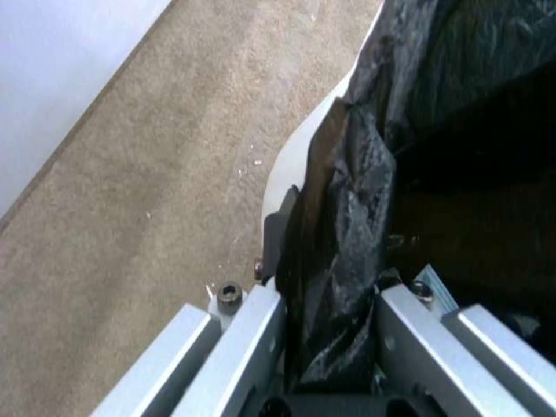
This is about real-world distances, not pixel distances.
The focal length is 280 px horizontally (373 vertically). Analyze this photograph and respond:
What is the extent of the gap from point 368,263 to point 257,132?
39.8 cm

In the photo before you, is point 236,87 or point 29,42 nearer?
point 29,42

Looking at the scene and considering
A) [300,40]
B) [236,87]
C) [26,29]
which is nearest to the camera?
[26,29]

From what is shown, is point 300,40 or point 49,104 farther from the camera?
point 300,40

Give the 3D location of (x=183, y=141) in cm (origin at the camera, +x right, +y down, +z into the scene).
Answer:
(-14.1, -7.3, 41.9)

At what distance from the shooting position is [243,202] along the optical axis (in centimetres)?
41.0

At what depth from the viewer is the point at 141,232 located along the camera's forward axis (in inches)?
13.86

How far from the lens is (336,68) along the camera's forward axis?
23.03 inches

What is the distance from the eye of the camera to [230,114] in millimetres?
462

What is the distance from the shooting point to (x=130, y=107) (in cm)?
41.1

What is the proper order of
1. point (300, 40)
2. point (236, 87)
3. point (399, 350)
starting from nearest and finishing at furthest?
point (399, 350)
point (236, 87)
point (300, 40)

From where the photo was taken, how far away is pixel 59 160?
0.350 m

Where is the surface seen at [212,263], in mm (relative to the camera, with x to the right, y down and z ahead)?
(-86, 54, 365)

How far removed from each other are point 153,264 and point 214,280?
0.073m

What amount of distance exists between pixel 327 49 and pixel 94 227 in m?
0.496

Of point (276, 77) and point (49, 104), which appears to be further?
point (276, 77)

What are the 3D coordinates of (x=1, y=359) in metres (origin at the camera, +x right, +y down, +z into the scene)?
(-0.266, 0.109, 0.268)

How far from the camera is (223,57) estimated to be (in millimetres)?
505

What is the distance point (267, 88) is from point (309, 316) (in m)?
0.460

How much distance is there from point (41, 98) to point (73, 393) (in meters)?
0.230

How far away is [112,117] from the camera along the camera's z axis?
39.5 centimetres

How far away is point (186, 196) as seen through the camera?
38.8cm

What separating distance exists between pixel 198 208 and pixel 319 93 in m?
0.295
